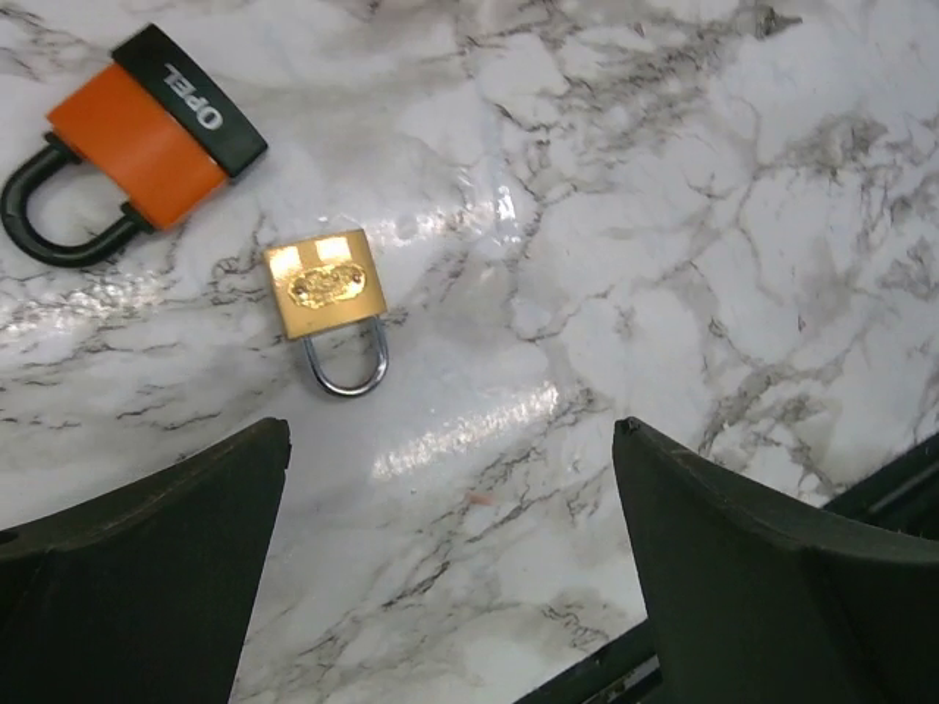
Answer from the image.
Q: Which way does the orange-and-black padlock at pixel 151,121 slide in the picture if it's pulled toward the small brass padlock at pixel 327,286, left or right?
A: right
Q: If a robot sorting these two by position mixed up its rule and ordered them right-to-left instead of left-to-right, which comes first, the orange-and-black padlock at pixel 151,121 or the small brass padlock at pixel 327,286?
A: the small brass padlock
